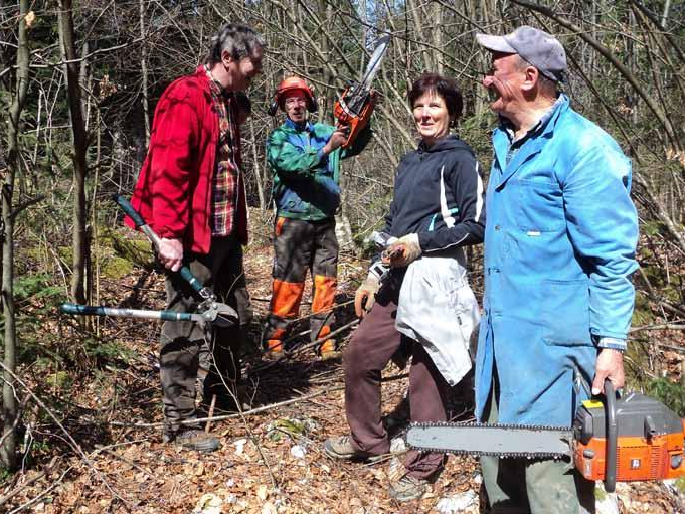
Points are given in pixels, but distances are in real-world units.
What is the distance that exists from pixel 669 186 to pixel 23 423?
5.24 metres

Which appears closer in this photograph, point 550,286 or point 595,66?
point 550,286

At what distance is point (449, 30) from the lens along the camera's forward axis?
300 inches

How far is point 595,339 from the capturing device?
2.15 meters

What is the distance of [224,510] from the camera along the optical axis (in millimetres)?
3068

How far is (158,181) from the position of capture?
3.18 meters

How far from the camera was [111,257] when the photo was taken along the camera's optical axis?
21.6ft

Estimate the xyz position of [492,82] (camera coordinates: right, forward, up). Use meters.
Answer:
(0.57, 2.29, 0.66)

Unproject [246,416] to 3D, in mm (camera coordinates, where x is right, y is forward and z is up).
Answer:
(-617, 3898, -1034)

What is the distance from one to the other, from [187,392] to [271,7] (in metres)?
6.54

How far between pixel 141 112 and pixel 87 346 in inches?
449

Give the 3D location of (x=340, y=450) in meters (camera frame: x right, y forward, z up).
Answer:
(-0.01, 3.51, -1.13)

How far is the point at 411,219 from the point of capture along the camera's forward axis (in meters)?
3.22

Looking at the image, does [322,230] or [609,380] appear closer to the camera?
[609,380]

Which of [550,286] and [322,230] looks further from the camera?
[322,230]

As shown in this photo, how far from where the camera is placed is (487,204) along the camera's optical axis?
8.35 ft

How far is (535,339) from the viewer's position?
2222 millimetres

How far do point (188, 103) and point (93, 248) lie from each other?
3627 millimetres

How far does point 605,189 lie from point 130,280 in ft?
18.1

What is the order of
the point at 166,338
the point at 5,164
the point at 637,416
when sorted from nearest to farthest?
the point at 637,416 → the point at 5,164 → the point at 166,338

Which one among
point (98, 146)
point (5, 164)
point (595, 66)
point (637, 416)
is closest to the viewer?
point (637, 416)

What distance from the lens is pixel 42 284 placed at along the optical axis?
150 inches

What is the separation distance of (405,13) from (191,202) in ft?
11.5
